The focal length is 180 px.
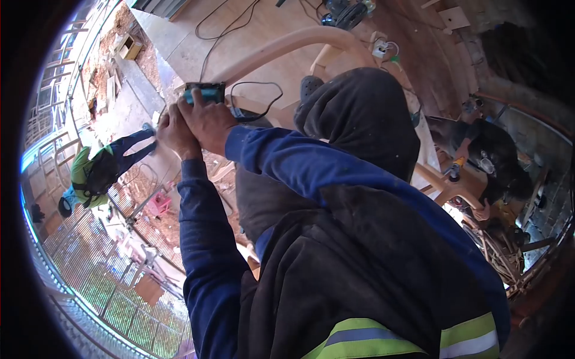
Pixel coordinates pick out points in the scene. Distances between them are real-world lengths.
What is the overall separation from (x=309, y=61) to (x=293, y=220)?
1.008 metres

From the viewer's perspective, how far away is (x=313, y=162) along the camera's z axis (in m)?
0.246

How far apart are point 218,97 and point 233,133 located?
151mm

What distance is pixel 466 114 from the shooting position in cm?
165.1

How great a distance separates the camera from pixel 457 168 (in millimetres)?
851

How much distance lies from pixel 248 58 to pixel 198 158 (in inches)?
9.74

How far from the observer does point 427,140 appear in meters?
1.185

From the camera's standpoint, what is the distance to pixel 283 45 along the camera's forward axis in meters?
0.330

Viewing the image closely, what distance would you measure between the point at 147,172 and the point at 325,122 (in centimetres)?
253.2

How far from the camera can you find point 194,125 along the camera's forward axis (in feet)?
0.886

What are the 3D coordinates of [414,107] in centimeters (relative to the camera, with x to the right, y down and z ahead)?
(80.4, -53.8, 107.0)

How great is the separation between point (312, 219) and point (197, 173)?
22.8cm

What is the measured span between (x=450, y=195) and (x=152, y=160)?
9.193ft

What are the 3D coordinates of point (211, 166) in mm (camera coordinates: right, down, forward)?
(-1082, -187, 1973)

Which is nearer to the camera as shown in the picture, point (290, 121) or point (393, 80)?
point (393, 80)

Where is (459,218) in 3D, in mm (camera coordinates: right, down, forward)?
(2387, 551, 2013)

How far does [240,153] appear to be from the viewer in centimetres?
27.8

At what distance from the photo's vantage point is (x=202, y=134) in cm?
27.8

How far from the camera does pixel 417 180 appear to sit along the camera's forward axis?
1229 millimetres
